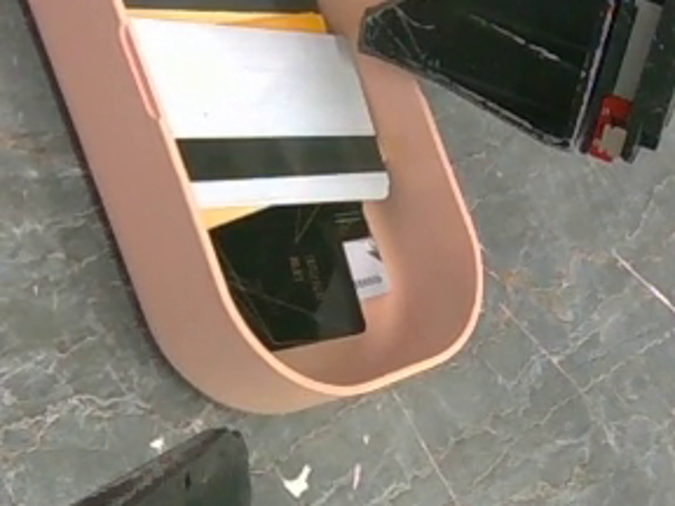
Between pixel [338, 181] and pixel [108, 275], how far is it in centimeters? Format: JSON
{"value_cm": 7.5}
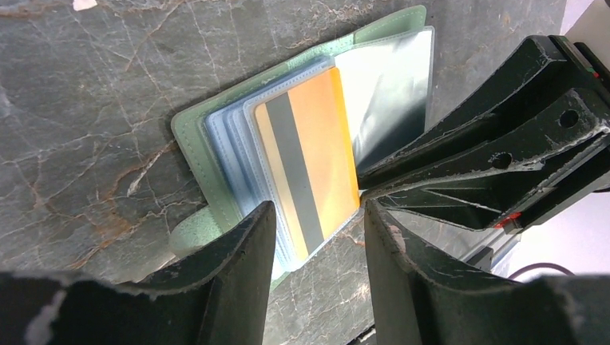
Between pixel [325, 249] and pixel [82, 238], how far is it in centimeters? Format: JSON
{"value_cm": 13.1}
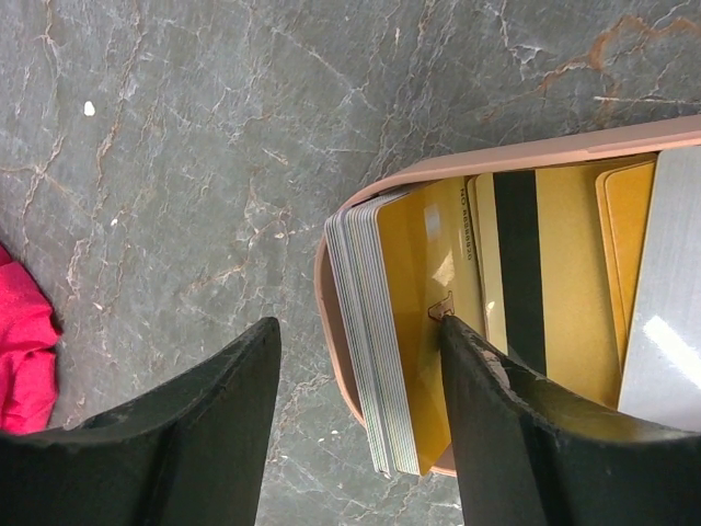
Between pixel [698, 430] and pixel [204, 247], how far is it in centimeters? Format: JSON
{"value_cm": 20.3}
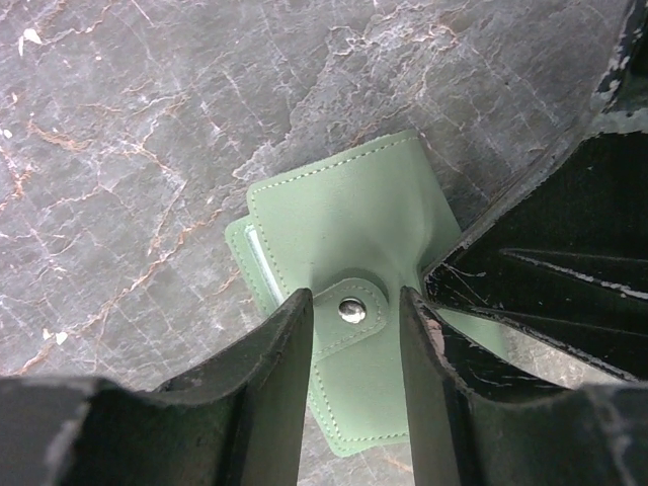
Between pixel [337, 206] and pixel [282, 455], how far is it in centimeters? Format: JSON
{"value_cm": 7.8}
